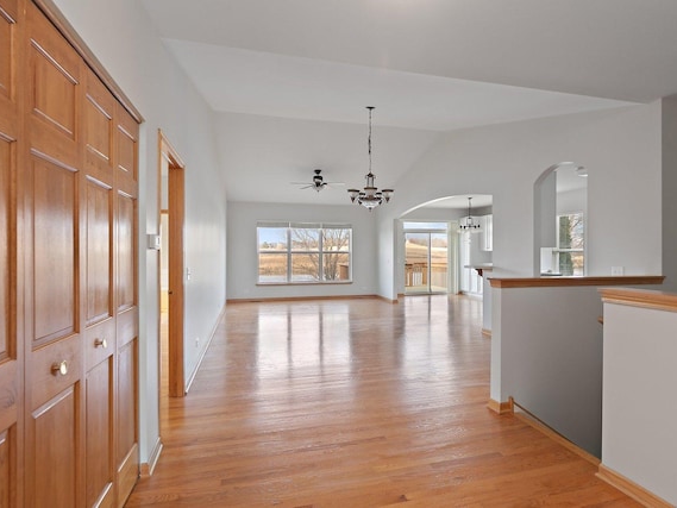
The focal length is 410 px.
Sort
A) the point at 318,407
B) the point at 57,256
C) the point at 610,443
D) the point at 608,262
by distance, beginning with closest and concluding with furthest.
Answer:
the point at 57,256 → the point at 610,443 → the point at 318,407 → the point at 608,262

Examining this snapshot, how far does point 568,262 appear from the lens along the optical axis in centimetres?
884

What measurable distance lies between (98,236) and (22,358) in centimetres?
63

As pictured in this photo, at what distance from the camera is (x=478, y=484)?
2.17 m

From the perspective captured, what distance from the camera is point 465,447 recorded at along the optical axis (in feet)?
8.42

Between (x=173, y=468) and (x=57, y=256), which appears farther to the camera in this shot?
(x=173, y=468)

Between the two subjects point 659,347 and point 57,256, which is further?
point 659,347

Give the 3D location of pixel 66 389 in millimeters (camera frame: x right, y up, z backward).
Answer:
(-951, -474, -1446)

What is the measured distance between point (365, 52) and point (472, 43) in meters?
0.68

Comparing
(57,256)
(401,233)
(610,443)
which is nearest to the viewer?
(57,256)

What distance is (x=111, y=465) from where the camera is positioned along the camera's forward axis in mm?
1845

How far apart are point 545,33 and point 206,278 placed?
4.52m

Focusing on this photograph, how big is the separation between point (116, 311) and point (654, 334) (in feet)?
8.61

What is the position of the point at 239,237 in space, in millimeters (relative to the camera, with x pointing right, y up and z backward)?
(-2378, 402, -9876)

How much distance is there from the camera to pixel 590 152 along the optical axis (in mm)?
4303

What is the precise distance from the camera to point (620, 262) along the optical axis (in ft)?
13.2

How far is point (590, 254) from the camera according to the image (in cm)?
433

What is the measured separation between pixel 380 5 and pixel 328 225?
8.30m

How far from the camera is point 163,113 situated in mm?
2709

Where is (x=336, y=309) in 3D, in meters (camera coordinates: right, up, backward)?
(-0.05, -1.17, -8.50)

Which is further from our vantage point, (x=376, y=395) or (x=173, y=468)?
(x=376, y=395)

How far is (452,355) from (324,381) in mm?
1762

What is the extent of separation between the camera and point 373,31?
2.38 metres
